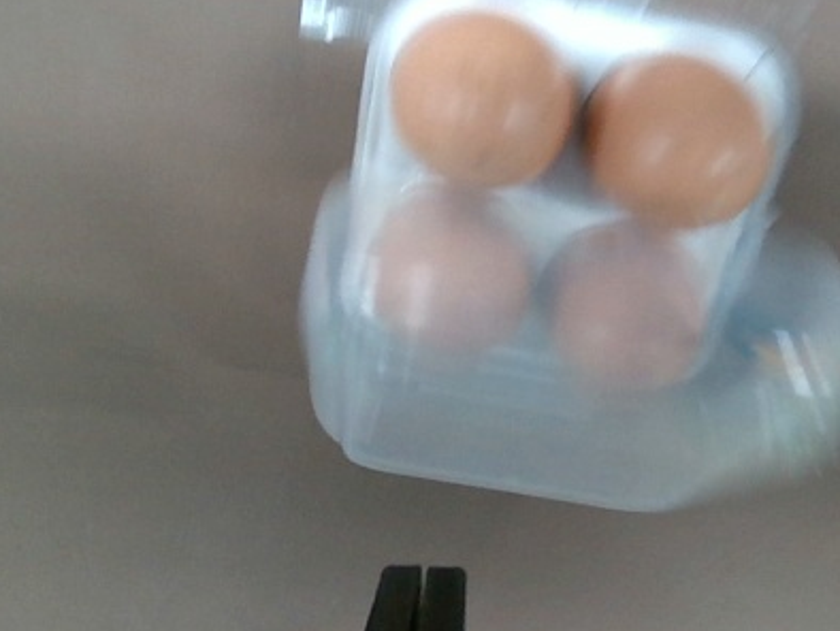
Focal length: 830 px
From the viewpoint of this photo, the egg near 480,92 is 17.6 centimeters away.
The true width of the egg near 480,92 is 4.1 centimeters.
